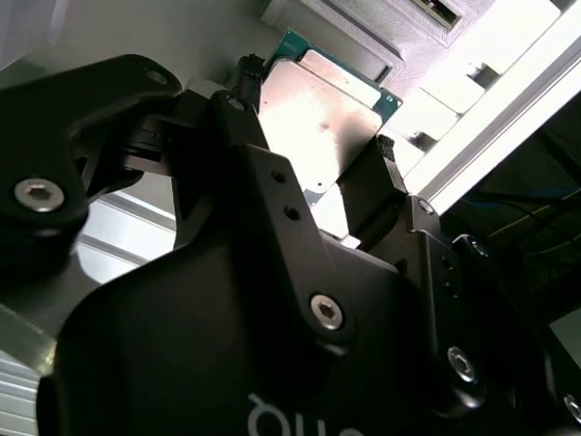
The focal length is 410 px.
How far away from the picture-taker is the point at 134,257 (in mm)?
259

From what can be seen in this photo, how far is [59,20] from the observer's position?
16.1 cm

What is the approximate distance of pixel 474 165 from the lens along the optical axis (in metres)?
0.21

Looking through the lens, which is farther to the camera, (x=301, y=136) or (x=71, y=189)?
(x=301, y=136)

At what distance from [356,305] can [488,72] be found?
0.495 ft

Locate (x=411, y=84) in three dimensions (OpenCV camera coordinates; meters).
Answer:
(0.054, -0.059, 0.183)

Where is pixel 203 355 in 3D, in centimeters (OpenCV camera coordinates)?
(-1.3, 2.1, 6.2)

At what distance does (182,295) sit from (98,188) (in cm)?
5.7

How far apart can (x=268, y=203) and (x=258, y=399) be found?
1.43 inches

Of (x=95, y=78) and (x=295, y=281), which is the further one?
(x=95, y=78)

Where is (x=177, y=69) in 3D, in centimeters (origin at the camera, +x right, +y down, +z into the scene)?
(-4.9, -6.5, 17.6)

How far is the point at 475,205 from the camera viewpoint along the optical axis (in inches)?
49.68

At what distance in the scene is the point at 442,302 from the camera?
0.297 ft

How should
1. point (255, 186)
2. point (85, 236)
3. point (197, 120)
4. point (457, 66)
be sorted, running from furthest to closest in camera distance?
point (85, 236) → point (457, 66) → point (197, 120) → point (255, 186)

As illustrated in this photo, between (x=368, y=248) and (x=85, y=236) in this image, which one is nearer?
(x=368, y=248)

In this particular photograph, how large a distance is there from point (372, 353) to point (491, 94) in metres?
0.16

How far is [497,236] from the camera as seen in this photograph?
136.8 cm

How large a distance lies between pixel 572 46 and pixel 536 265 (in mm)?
1501

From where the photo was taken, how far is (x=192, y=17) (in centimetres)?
16.3

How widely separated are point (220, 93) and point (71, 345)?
77 mm

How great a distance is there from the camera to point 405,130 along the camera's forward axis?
205 millimetres

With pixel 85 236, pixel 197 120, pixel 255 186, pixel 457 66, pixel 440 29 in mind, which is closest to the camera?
pixel 255 186

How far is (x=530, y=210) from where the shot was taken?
129.2 cm
